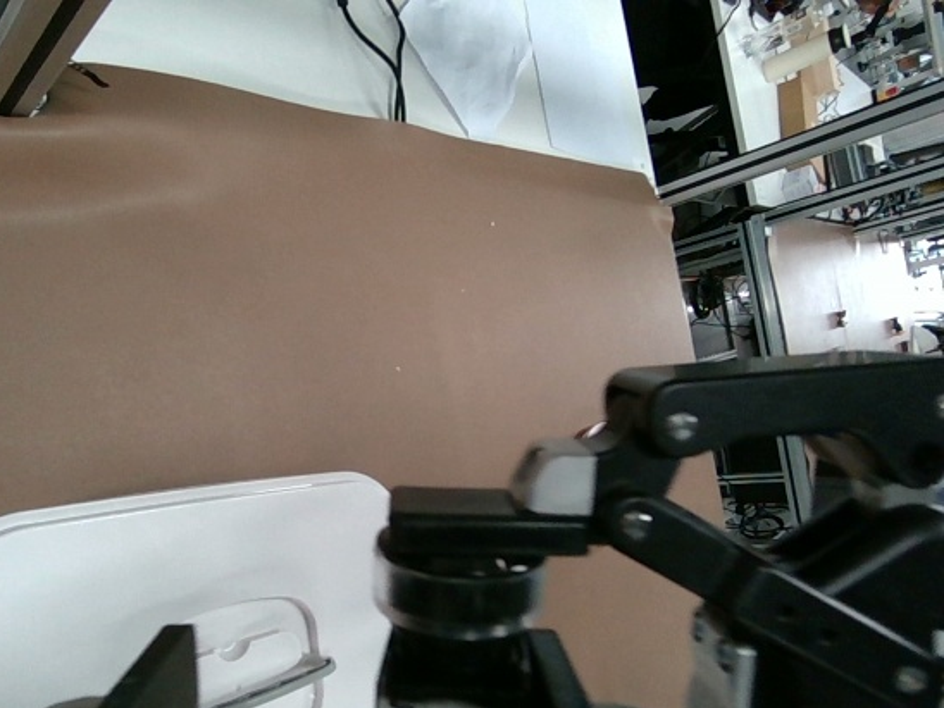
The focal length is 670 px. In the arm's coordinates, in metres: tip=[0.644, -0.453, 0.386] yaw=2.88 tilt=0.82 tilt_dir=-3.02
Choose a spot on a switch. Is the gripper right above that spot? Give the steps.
Switch: pixel (459, 681)
Going straight down, the gripper lands at: (356, 673)
Gap right in the picture ≈ 0.006 m
Gap up in the picture ≈ 0.001 m
Picture right, in the arm's axes = (cos(yaw), sin(yaw)) = (cos(2.88), sin(2.88)) = (-0.966, 0.259)
Picture up, in the arm's axes = (-sin(yaw), cos(yaw)) = (-0.259, -0.966)
Move = gap right · picture right + gap up · picture up = 0.006 · (-0.966, 0.259) + 0.001 · (-0.259, -0.966) = (-0.006, 0.001) m
Target = tip + move = (0.644, -0.453) + (-0.006, 0.001) = (0.638, -0.452) m
Length of the move = √((-0.006)² + 0.001²) = 0.006 m
Lined up (within 0.02 m)? 0.006 < 0.02, so yes
